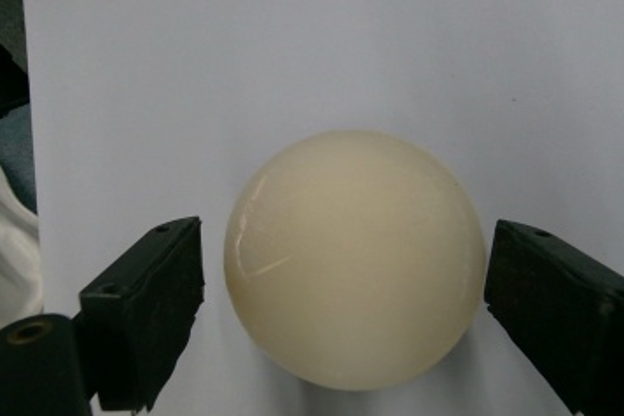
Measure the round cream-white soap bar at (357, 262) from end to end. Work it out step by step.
True size ≈ 6.1 cm
Opposite edges: (262, 167), (446, 351)
Apparent size = √((446 − 262)² + (351 − 167)²) = 260 px
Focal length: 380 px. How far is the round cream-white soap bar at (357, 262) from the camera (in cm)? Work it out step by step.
Distance = focal length × true size / apparent size = 380 × 6.1 / 260 = 8.9 cm
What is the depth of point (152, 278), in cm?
6.0
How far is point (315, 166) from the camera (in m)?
0.09
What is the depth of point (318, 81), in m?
0.13
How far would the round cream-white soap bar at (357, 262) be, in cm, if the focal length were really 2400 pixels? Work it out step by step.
Distance = focal length × true size / apparent size = 2400 × 6.1 / 260 = 56.3 cm
